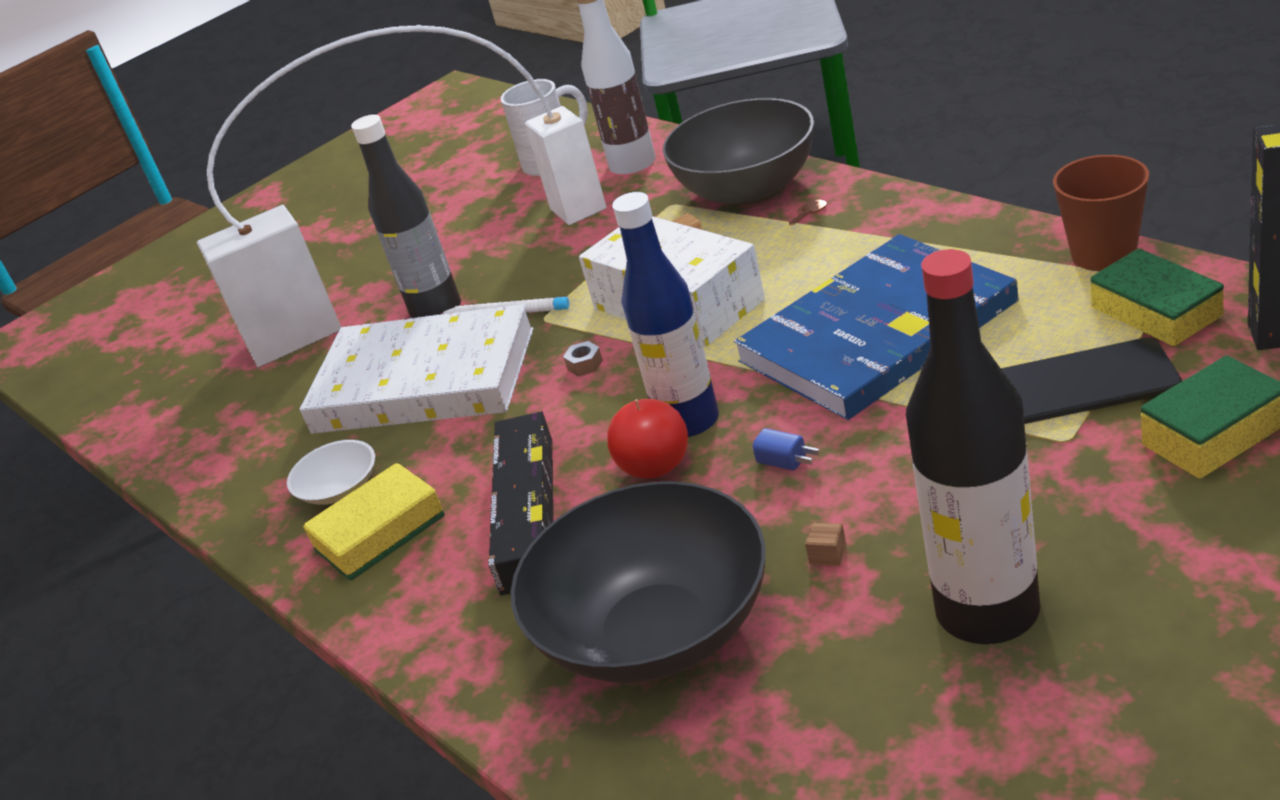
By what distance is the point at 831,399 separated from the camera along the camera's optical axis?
1255mm

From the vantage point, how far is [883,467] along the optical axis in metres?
1.189

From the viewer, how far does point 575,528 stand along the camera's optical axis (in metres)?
1.143

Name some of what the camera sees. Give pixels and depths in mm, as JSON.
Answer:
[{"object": "sponge", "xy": [1157, 296], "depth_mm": 1231}, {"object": "bottle", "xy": [663, 320], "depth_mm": 1209}]

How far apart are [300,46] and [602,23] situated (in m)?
3.756

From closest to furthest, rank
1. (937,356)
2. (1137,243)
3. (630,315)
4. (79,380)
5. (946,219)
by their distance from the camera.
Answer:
(937,356) → (630,315) → (1137,243) → (946,219) → (79,380)

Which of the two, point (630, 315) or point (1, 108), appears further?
point (1, 108)

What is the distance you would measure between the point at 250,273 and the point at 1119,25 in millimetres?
2920

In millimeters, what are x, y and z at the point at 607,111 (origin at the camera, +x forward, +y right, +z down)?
(1684, -39, -345)

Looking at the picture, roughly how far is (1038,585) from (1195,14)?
10.255 feet

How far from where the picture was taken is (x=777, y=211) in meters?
1.574

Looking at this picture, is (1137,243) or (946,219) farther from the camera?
(946,219)

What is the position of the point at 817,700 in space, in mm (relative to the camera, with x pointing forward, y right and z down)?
(1005, 127, 214)

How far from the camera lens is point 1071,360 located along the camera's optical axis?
1229 mm

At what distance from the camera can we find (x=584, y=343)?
55.77 inches

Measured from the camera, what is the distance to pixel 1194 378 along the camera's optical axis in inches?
44.37

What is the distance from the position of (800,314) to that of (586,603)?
38.8 cm

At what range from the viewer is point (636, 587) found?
1.135 metres
